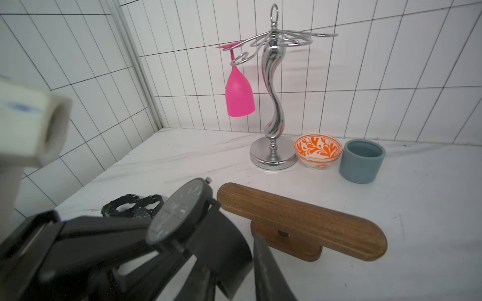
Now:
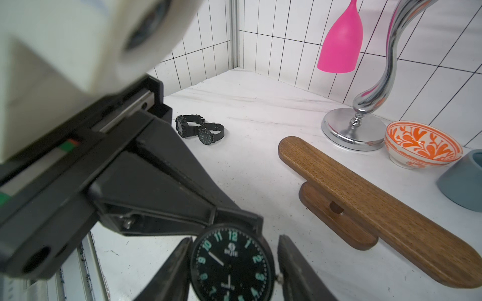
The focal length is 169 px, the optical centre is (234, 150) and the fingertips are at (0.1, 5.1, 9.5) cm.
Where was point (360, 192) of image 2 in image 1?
[291, 212]
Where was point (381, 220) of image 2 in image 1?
[314, 230]
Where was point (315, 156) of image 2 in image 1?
[249, 194]
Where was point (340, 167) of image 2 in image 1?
[271, 197]
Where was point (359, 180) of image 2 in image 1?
[287, 202]
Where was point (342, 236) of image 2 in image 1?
[297, 256]
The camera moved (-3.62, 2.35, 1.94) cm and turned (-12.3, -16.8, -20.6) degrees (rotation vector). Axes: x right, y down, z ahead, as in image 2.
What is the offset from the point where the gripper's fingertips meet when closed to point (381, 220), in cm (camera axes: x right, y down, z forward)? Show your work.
In image 1: (314, 230)
Lens distortion: small, but non-square pixels can throw off triangulation
Depth ≈ 21.2 cm
Right of the camera ≈ 18.6 cm
Down from the camera ≈ 8.2 cm
From the fingertips = (right, down, depth) - fingertips = (18.6, 8.2, 21.2) - (0.1, 5.1, 9.5) = (18.5, 3.1, 11.7) cm
Between the fingers? no
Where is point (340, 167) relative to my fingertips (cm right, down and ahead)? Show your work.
In image 1: (271, 197)
Lens distortion: small
With the camera's turn undone = (271, 197) rotated by (12.3, 16.8, 20.6) degrees = (310, 182)
Parallax in x = 310 - 340 = -30 px
Pixels from centre = 310 - 234 = 76 px
Depth = (focal length · move right - pixels from centre · move ahead) / parallax = (169 · (-3.62) - 76 · 1.94) / (-30) = (-611.78 - 147.44) / (-30) = -759.22 / (-30) = 25.3 cm
Right of the camera ≈ 16.0 cm
Down from the camera ≈ 2.4 cm
From the fingertips = (right, down, depth) - fingertips = (16.0, 2.4, 25.3) - (0.1, 5.1, 9.5) = (15.9, -2.7, 15.8) cm
Between the fingers? no
